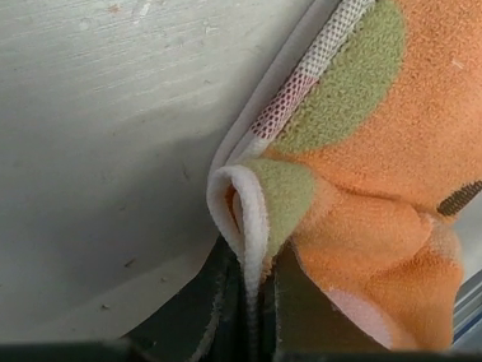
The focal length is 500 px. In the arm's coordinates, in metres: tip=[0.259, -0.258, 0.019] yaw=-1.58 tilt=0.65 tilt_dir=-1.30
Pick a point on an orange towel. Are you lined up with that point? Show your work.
Orange towel: at (459, 60)
Where the gripper would land if lowered straight down: (244, 215)
Offset right in the picture ≈ 0.068 m
Offset up in the picture ≈ 0.042 m
Picture right, in the arm's axes = (cos(yaw), sin(yaw)) = (cos(-1.58), sin(-1.58)) = (-0.009, -1.000)
Picture up, in the arm's axes = (-sin(yaw), cos(yaw)) = (1.000, -0.009)
Move = offset right · picture right + offset up · picture up = 0.068 · (-0.009, -1.000) + 0.042 · (1.000, -0.009) = (0.041, -0.068) m
Goal = tip + move = (0.259, -0.258) + (0.041, -0.068) = (0.300, -0.326) m
Length of the move = √(0.041² + (-0.068)²) = 0.079 m
Lined up (within 0.02 m)? 0.079 ≥ 0.02, so no
